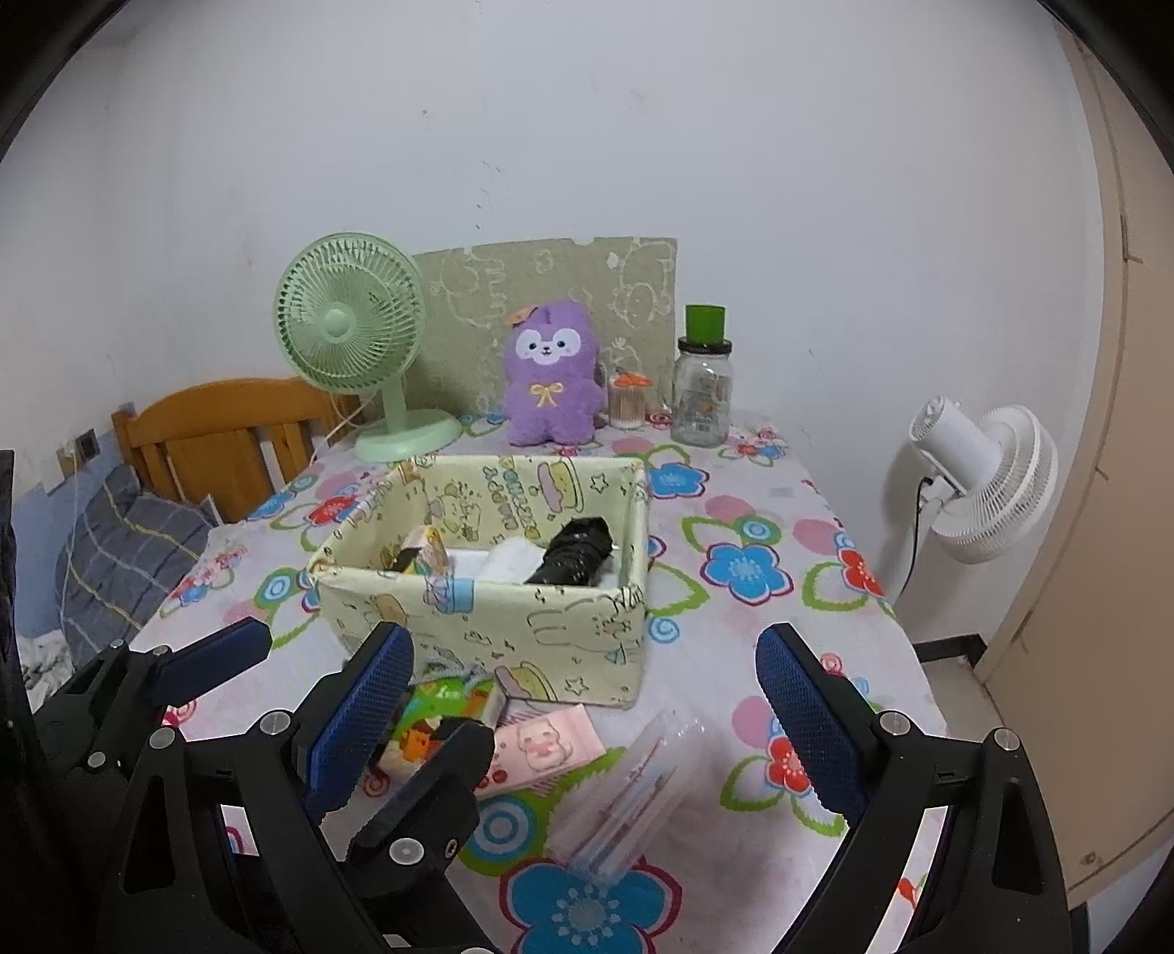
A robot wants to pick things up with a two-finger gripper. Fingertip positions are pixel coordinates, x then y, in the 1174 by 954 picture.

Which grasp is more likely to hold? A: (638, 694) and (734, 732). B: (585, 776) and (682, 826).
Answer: B

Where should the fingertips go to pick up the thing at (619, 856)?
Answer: [[591, 773], [677, 828]]

